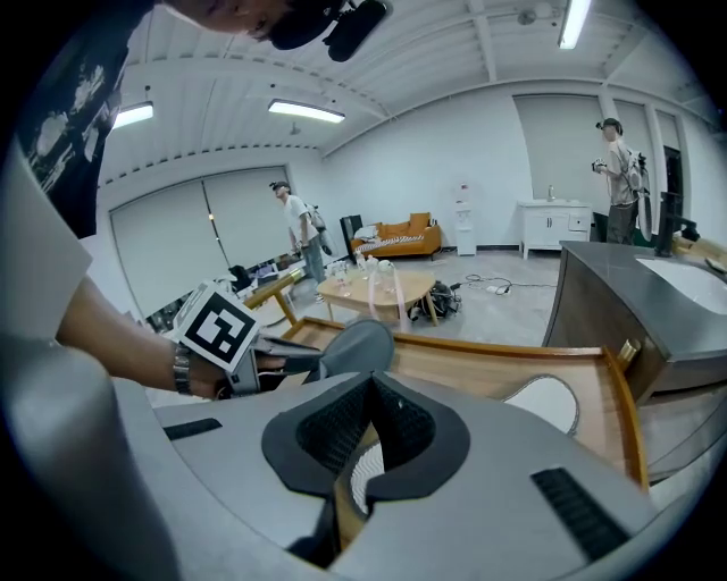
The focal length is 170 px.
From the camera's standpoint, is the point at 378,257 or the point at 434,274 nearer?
the point at 434,274

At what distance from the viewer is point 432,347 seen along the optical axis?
27.2cm

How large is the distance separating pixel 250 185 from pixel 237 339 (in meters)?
3.880

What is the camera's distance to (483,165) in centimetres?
200.1

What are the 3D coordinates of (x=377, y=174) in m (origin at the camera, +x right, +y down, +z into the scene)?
(0.097, -2.322, 3.053)

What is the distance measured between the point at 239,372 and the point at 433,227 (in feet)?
10.175

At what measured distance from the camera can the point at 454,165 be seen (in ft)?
7.360

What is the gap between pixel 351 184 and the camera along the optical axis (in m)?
3.484

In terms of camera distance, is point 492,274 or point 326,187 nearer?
point 492,274

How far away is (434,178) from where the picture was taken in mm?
2533

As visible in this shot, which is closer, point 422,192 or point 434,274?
point 434,274

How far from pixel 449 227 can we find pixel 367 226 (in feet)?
5.573

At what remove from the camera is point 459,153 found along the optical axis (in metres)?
2.111

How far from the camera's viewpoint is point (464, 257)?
2548 mm

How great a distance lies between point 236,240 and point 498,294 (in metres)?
3.970

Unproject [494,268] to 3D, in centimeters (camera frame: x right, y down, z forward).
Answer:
(155.2, -27.7, 191.6)

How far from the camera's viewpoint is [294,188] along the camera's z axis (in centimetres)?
314.4

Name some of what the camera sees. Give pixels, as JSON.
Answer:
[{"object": "white slipper", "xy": [550, 402]}]
